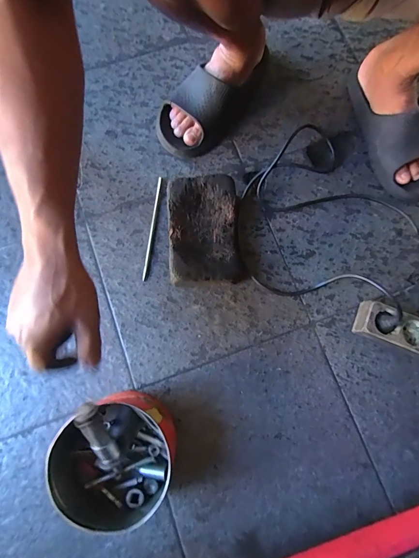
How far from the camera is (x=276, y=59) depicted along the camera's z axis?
1.987 feet

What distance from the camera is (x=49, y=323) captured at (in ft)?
0.912

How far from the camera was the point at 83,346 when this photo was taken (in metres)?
0.305

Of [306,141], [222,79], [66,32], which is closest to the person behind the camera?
[66,32]

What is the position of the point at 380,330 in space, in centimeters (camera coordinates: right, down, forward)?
(25.6, 7.7, 45.9)

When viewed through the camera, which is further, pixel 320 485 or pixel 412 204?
pixel 412 204

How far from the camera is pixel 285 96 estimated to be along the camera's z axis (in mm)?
588

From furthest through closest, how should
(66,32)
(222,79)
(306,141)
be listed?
1. (306,141)
2. (222,79)
3. (66,32)

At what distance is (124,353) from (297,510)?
0.340 metres

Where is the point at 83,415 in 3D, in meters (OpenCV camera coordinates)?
(-0.146, 0.158, 0.354)

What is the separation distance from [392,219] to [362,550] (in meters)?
0.474

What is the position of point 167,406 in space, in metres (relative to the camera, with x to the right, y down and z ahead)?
(-0.064, 0.195, 0.468)

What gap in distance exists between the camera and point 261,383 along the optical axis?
0.474 metres

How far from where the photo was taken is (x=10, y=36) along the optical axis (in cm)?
25.2

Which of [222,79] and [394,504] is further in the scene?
[222,79]

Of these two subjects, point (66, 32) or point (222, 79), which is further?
point (222, 79)

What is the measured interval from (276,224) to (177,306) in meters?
0.220

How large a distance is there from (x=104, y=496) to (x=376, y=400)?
0.425 m

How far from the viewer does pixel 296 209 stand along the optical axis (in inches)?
21.08

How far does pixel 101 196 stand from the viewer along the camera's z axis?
1.759 ft

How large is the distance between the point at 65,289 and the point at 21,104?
0.545 feet

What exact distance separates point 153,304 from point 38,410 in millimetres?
232

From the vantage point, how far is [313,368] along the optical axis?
1.574 ft
